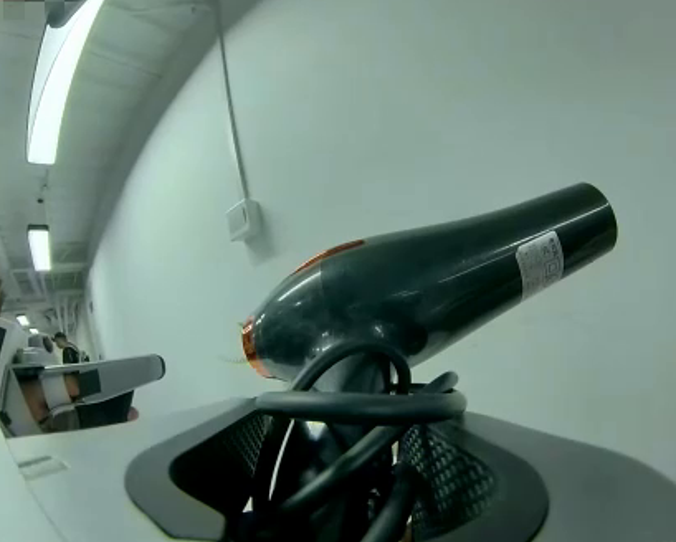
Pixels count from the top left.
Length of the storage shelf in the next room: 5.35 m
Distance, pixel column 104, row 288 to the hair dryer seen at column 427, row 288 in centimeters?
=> 301.4 centimetres
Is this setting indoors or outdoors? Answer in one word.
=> Indoors
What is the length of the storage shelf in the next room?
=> 5.35 m
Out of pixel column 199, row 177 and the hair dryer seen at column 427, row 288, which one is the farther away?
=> Pixel column 199, row 177
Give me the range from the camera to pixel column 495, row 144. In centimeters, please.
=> 33.6 centimetres
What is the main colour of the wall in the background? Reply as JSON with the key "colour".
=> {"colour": "white"}
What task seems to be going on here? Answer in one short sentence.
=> A hair dryer with its cord wrapped around it is being handled or put in a holder.
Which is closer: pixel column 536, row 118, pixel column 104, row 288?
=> Pixel column 536, row 118
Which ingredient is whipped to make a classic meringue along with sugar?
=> Egg whites
